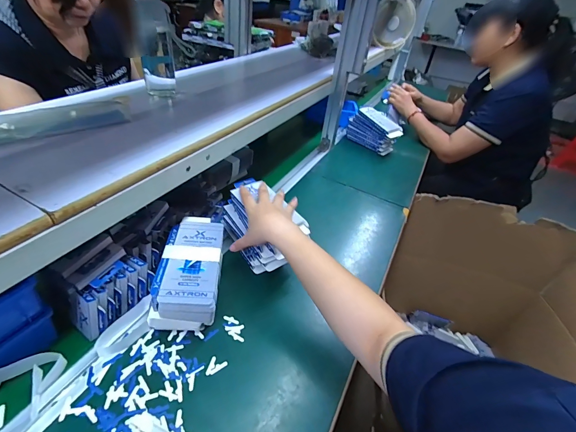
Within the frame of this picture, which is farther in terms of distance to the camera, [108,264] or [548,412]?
[108,264]

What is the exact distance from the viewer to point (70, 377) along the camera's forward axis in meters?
0.408

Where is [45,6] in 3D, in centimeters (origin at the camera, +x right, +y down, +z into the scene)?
(-56.0, -48.4, 67.7)

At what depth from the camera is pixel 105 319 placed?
0.441 m

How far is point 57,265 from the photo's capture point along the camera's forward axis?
39.0 cm

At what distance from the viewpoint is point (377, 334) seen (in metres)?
0.384

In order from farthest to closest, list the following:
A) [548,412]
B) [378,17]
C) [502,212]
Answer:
[378,17]
[502,212]
[548,412]

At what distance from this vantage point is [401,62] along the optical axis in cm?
172.3

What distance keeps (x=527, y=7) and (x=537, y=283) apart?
2.979 ft

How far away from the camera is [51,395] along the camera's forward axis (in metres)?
0.386

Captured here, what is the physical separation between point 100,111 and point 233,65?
0.604m

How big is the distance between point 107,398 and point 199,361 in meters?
0.118

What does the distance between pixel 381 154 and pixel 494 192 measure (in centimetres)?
50.0

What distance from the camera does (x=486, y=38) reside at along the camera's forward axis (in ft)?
3.366

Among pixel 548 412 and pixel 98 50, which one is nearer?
pixel 548 412

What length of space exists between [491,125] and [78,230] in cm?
111.3

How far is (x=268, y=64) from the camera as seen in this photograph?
100.2cm

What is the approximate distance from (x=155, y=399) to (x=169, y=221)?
28.3cm

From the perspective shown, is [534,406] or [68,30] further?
[68,30]

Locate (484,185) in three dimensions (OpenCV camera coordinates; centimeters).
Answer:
(75.8, -11.9, 118.0)

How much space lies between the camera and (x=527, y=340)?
1.053 m

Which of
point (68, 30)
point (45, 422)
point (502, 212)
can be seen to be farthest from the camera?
point (502, 212)

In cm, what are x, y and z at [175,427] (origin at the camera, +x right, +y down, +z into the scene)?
(-13.9, 26.0, 37.8)
